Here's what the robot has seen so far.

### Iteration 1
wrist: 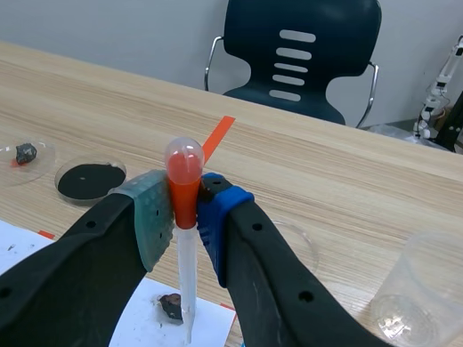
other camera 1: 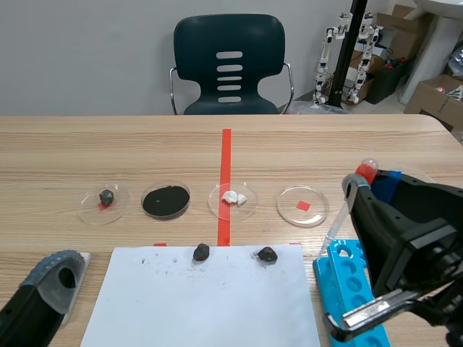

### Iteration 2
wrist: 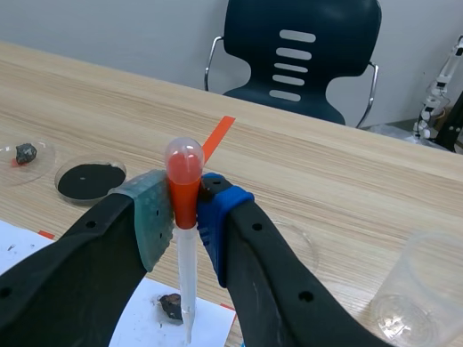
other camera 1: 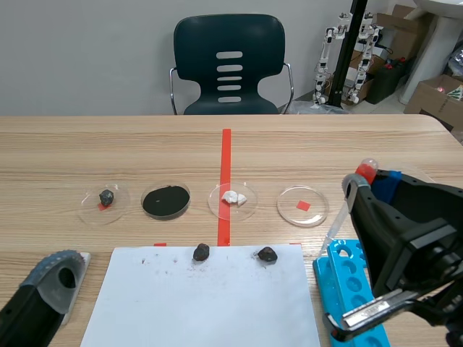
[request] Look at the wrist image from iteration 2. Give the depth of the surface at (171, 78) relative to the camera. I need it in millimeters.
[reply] 1262
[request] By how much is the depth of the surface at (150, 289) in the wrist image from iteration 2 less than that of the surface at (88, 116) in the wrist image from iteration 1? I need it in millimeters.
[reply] 214
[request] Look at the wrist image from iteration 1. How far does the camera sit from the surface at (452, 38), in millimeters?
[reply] 1570
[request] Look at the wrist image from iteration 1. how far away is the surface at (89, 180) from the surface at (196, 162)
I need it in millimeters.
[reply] 390
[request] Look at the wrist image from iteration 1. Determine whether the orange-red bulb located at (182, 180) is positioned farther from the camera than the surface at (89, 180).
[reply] Nope
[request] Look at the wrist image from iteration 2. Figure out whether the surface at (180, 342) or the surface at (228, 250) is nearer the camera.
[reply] surface at (228, 250)
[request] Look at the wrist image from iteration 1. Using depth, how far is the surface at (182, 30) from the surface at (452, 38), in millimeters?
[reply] 1217
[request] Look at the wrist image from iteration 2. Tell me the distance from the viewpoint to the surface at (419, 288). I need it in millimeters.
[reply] 273
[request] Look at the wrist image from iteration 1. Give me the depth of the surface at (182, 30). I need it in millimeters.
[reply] 1163
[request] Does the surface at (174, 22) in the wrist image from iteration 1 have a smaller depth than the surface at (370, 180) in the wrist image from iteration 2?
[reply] Nope
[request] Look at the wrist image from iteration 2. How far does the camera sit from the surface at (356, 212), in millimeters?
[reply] 448
